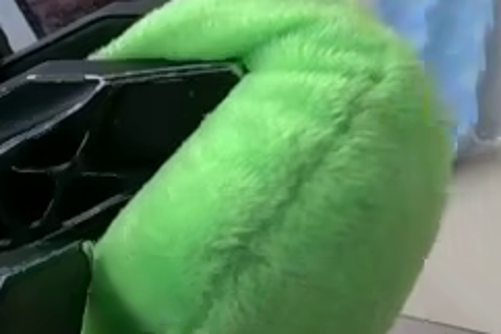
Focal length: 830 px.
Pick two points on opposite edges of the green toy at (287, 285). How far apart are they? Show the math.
Real span ≈ 4.0 cm
Edges: (94, 262), (404, 299)
Apparent span = √((404 − 94)² + (299 − 262)²) = 312 px
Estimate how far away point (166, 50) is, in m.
0.11
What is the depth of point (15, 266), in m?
0.08
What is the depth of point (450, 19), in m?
0.54
